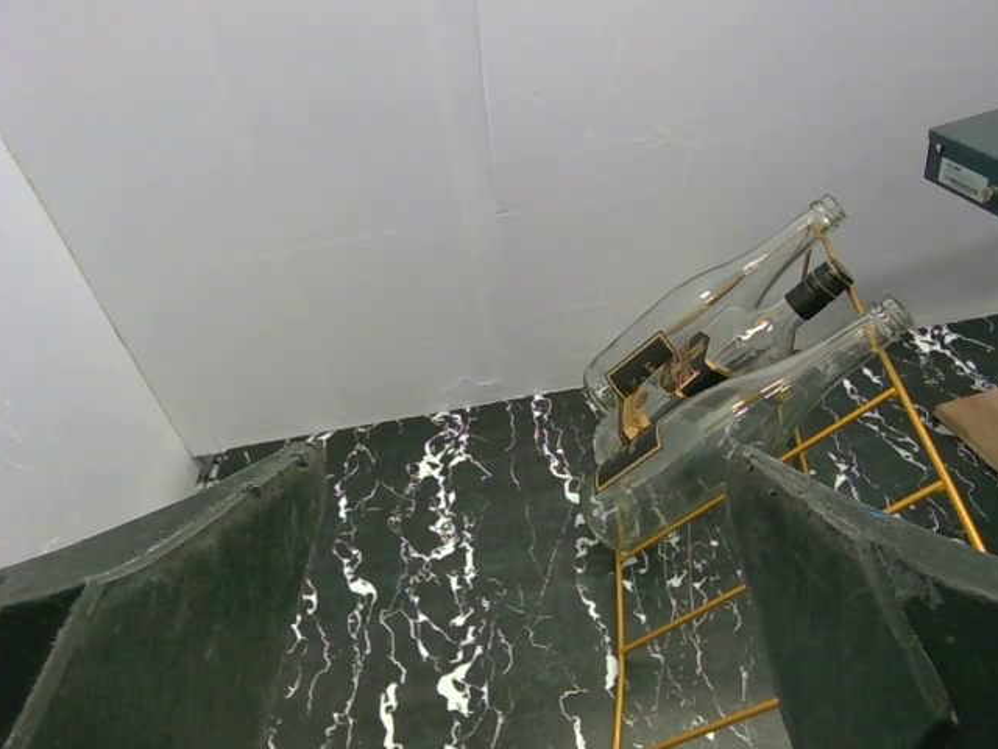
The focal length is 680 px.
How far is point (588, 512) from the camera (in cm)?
58.6
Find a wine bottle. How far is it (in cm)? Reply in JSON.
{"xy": [741, 342], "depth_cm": 55.9}
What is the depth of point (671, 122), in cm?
65.2
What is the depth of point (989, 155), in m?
0.49
